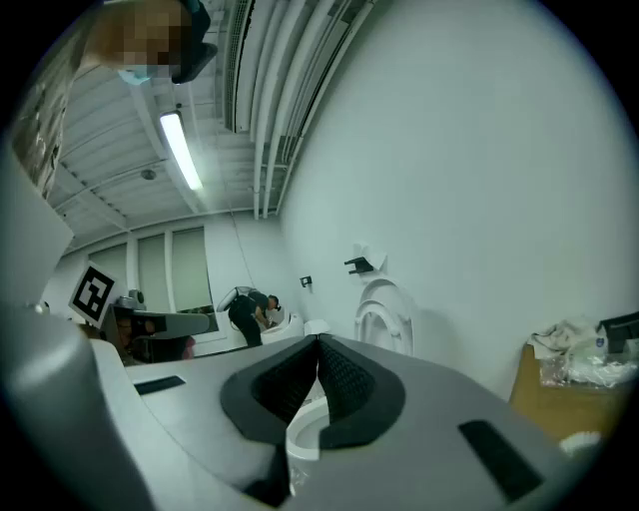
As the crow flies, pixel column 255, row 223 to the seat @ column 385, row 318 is 312.9 centimetres.
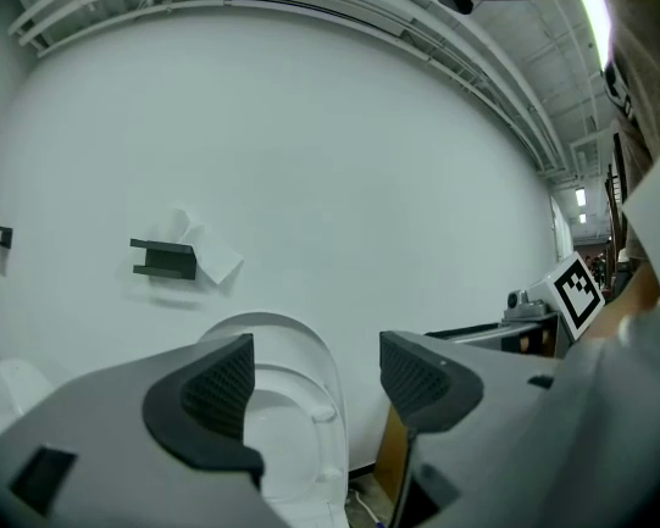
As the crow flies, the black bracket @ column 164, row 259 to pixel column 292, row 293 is 39.3 centimetres.
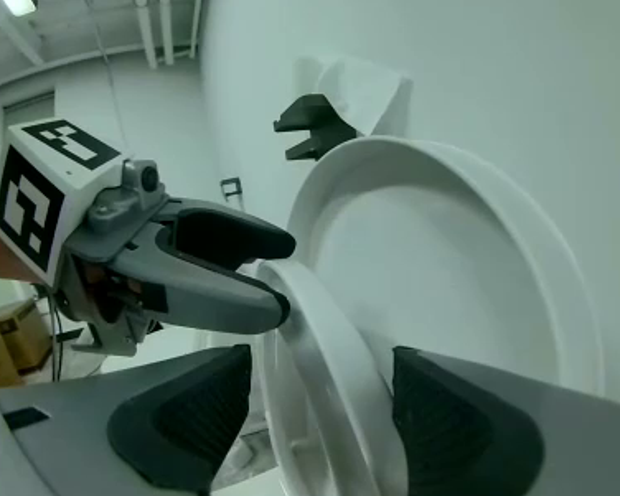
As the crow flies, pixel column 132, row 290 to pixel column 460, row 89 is 35.9 centimetres.
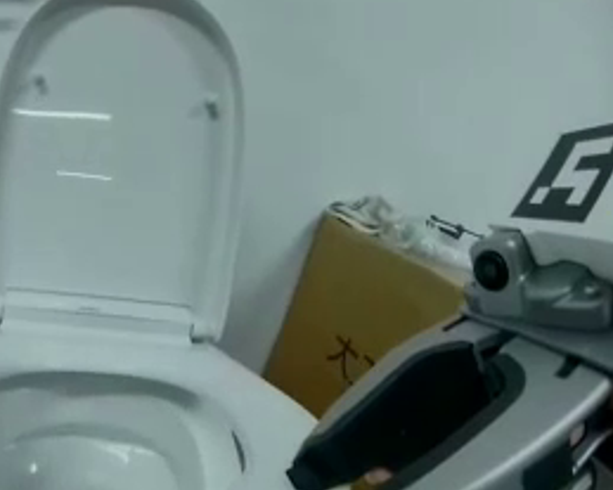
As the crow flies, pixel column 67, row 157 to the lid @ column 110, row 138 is 6.9 centimetres.
